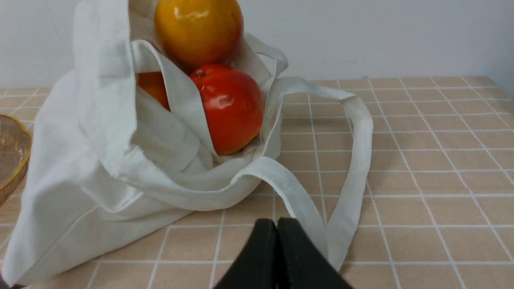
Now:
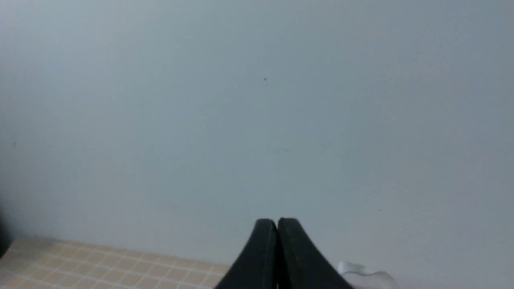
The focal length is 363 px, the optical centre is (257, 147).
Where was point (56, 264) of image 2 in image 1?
out of view
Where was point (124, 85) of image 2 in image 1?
out of view
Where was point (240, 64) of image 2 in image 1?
out of view
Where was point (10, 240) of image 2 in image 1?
out of view
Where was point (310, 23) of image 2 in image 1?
out of view
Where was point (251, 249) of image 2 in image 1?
on the gripper
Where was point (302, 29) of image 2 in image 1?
out of view
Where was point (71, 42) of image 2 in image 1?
out of view
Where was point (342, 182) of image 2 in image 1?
out of view
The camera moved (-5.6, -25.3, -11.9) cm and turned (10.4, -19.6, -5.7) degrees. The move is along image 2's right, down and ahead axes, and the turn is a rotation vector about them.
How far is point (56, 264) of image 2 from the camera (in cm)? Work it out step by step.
Match in image 1: out of view, so can't triangulate
Depth by eye ≈ 71.1 cm
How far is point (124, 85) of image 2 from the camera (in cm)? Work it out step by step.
Match in image 1: out of view, so can't triangulate
Depth by eye ≈ 53.7 cm
